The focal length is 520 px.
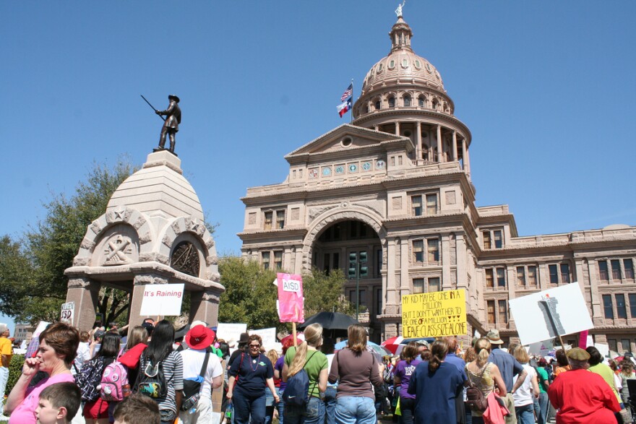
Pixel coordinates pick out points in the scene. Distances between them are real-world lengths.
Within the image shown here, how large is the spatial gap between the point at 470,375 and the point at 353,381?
1963mm

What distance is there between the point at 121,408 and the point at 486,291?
54.7 metres

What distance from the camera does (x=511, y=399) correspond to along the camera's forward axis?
8.21 meters

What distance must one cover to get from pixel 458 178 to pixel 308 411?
3937 cm

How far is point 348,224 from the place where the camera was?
52719 millimetres

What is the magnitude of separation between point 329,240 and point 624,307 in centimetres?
2858

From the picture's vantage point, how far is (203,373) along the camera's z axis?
7031mm

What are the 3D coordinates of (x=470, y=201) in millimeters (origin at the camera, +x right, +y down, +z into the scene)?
(14939, -1059, 50500)

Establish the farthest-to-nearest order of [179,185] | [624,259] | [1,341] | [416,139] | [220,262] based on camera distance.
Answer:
[416,139], [624,259], [220,262], [179,185], [1,341]

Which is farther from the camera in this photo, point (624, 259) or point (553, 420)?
point (624, 259)

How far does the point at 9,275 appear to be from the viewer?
1270 inches

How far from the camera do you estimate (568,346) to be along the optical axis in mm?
15414

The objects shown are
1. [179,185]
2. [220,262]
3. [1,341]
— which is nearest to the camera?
[1,341]

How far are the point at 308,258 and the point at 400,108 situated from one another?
1085 inches

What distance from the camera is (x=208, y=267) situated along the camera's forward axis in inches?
559

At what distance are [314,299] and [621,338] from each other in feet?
97.1

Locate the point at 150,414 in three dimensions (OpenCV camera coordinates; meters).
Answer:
(-1.16, 1.41, 3.58)

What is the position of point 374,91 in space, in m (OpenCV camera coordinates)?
(7.76, -16.51, 70.69)

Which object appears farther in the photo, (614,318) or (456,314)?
(614,318)

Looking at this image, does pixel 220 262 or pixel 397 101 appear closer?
pixel 220 262

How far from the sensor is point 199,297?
45.9ft

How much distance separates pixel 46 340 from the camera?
4.71 meters

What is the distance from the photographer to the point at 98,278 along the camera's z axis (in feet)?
42.6
